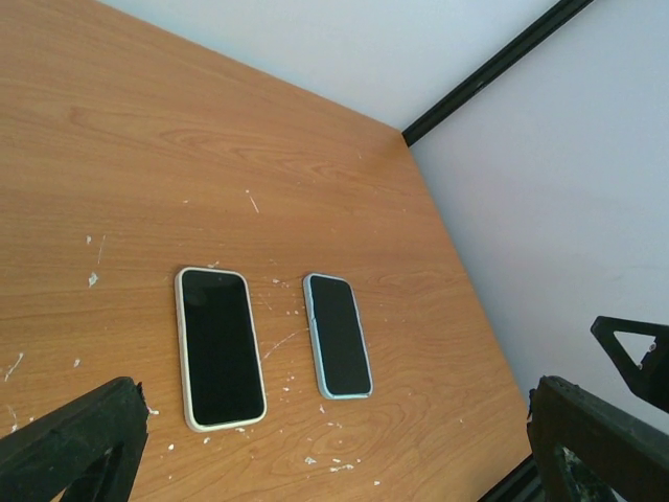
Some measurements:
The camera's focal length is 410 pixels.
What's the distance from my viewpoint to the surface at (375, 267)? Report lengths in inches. 24.7 inches
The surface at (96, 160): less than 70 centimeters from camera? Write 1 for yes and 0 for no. 1
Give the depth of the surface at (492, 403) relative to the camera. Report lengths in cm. 66.6 centimeters
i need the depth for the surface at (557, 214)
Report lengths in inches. 29.7 inches
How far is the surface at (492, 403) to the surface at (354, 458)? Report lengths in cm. 33.6 centimeters
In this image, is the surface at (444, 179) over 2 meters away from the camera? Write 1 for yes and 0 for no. 0
